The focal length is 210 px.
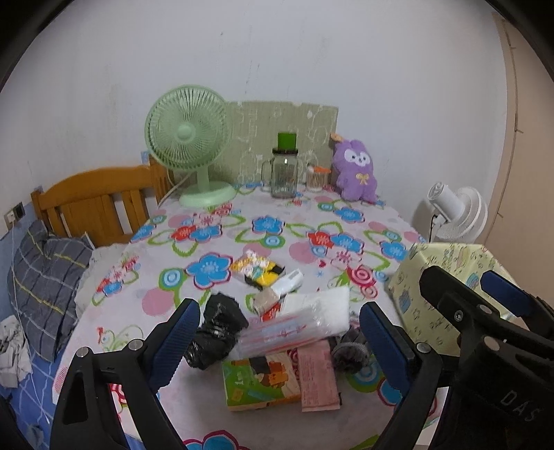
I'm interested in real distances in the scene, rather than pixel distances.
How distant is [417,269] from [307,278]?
0.172m

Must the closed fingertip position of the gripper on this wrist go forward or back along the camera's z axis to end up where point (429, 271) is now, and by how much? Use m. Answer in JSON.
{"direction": "back", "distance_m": 0.035}

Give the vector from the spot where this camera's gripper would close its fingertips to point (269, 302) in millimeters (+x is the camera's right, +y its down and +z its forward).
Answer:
(-13, 43, 139)

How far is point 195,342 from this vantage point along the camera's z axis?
19.1 cm

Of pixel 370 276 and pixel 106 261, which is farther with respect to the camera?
pixel 106 261

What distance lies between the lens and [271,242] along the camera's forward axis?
1.375ft

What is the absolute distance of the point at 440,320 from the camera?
17.2 centimetres

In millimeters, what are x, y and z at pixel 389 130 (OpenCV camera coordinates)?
(405, -411, 631)

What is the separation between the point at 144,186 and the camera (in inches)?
24.97

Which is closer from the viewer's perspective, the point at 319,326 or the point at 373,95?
the point at 319,326

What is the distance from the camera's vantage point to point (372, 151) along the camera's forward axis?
0.677m

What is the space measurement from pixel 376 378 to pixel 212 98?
0.575 metres

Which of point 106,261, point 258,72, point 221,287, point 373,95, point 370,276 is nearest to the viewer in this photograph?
point 221,287

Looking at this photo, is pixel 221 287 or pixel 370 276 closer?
pixel 221 287

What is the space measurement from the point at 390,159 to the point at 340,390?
787 mm

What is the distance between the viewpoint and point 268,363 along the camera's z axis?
0.640 feet

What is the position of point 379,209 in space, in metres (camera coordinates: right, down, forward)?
(0.300, -0.098, 0.584)

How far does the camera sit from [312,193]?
0.652m

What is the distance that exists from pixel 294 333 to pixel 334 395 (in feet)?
0.275

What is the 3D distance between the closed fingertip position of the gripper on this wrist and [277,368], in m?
0.112

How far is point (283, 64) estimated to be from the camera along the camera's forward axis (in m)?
0.497

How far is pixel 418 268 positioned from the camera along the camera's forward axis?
23.0 cm

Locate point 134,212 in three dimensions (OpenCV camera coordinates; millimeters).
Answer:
(-564, -115, 687)

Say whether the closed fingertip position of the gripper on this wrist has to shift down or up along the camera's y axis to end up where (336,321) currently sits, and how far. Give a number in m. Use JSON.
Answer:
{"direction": "down", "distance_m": 0.052}

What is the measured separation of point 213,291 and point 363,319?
0.251 metres

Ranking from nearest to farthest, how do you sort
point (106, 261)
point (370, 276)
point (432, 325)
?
point (432, 325), point (370, 276), point (106, 261)

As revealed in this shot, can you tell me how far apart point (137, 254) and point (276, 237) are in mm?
294
